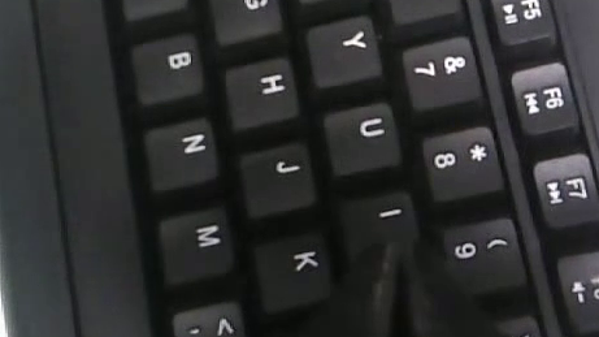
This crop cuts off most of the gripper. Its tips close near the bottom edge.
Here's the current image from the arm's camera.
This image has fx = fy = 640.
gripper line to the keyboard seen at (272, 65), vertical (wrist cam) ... 0.041m up
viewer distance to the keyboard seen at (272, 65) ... 0.137m
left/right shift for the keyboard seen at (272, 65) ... 0.027m left
